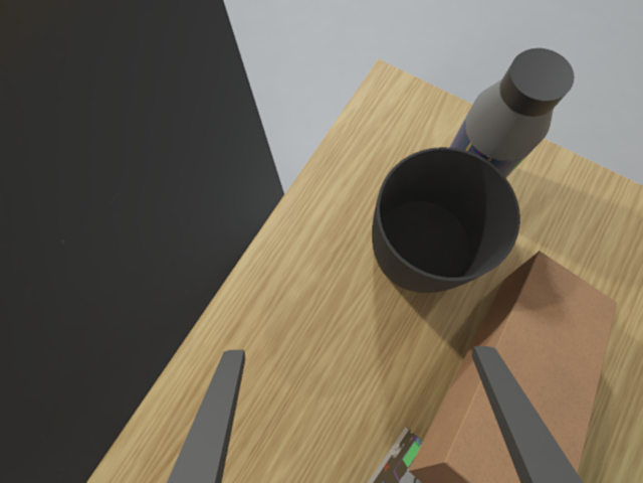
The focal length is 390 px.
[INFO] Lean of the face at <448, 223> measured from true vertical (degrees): 90
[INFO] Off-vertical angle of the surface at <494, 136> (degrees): 21
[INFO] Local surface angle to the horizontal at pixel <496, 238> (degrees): 88
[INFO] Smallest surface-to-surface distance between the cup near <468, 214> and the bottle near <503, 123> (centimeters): 0.6
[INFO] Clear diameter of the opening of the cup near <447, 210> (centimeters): 7.4
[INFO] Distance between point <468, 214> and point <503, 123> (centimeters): 7.7
